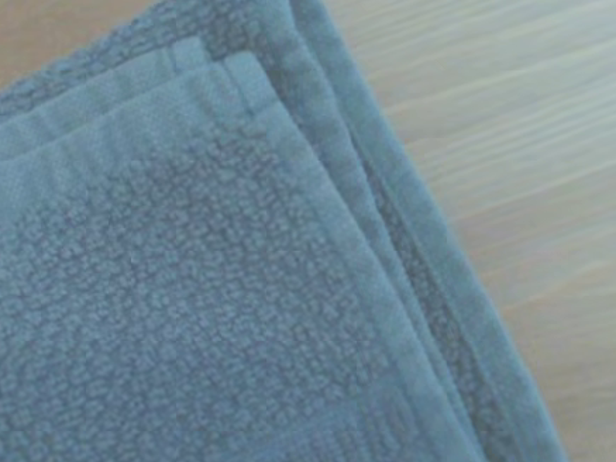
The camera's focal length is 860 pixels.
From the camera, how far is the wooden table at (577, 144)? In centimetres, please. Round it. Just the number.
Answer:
21
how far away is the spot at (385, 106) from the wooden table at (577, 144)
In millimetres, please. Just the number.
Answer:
46
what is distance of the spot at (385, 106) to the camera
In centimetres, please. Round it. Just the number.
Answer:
22
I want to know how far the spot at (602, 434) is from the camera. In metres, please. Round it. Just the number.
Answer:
0.20
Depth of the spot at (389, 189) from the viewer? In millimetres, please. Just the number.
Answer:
211
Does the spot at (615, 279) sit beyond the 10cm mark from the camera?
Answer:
yes
